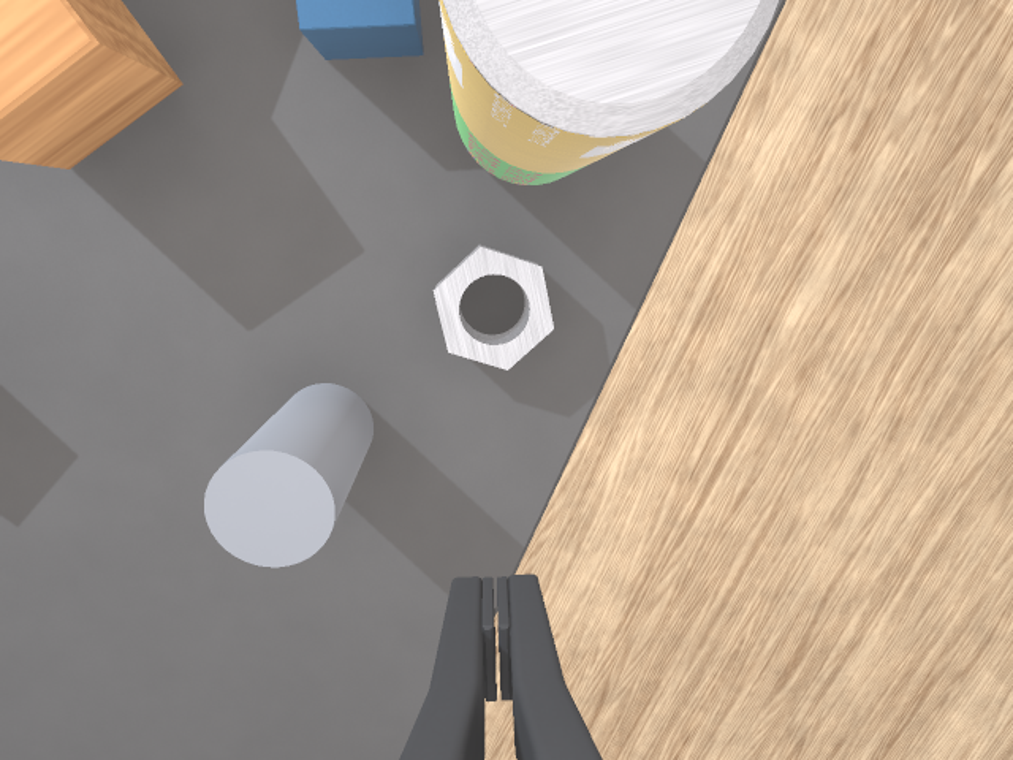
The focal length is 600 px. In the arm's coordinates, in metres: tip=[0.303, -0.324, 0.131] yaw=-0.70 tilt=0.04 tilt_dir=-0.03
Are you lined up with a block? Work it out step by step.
Block: at (73, 78)
Where the gripper would land: (482, 417)
Error right in the picture ≈ -0.108 m
Error up in the picture ≈ 0.117 m
Picture right, in the arm's axes = (cos(yaw), sin(yaw)) = (cos(-0.70), sin(-0.70)) = (0.765, -0.644)
Picture up, in the arm's axes = (-sin(yaw), cos(yaw)) = (0.644, 0.765)
Move = error right × picture right + error up × picture up = -0.108 × (0.765, -0.644) + 0.117 × (0.644, 0.765) = (-0.007, 0.159) m
New position = tip + move = (0.303, -0.324) + (-0.007, 0.159) = (0.296, -0.165) m
Length of the move = √((-0.007)² + 0.159²) = 0.159 m
Lined up (within 0.02 m)? 0.159 ≥ 0.02, so no
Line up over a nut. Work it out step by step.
Nut: at (504, 342)
Where the gripper would land: (482, 417)
Error right in the picture ≈ 0.008 m
Error up in the picture ≈ 0.034 m
Picture right, in the arm's axes = (cos(yaw), sin(yaw)) = (cos(-0.70), sin(-0.70)) = (0.765, -0.644)
Picture up, in the arm's axes = (-sin(yaw), cos(yaw)) = (0.644, 0.765)
Move = error right × picture right + error up × picture up = 0.008 × (0.765, -0.644) + 0.034 × (0.644, 0.765) = (0.028, 0.021) m
New position = tip + move = (0.303, -0.324) + (0.028, 0.021) = (0.331, -0.303) m
Length of the move = √(0.028² + 0.021²) = 0.035 m
Lined up to begin with (within 0.02 m)? 0.035 ≥ 0.02, so no
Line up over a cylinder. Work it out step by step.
Cylinder: at (290, 478)
Where the gripper would land: (482, 417)
Error right in the picture ≈ -0.055 m
Error up in the picture ≈ 0.008 m (as if seen from straight overhead; perspective puts the point's pixel below the landing spot)
Picture right, in the arm's axes = (cos(yaw), sin(yaw)) = (cos(-0.70), sin(-0.70)) = (0.765, -0.644)
Picture up, in the arm's axes = (-sin(yaw), cos(yaw)) = (0.644, 0.765)
Move = error right × picture right + error up × picture up = -0.055 × (0.765, -0.644) + 0.008 × (0.644, 0.765) = (-0.037, 0.042) m
New position = tip + move = (0.303, -0.324) + (-0.037, 0.042) = (0.266, -0.282) m
Length of the move = √((-0.037)² + 0.042²) = 0.056 m
Lined up to begin with (within 0.02 m)? 0.056 ≥ 0.02, so no
